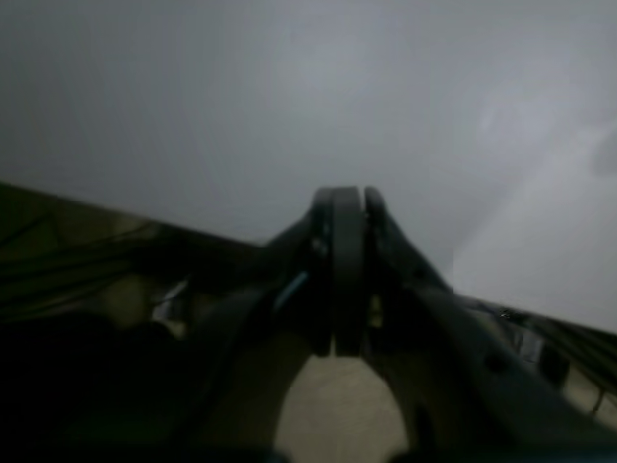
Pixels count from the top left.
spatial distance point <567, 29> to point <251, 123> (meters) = 0.15
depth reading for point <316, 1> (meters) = 0.19
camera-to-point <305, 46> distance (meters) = 0.19
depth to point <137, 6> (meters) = 0.21
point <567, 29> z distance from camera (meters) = 0.17
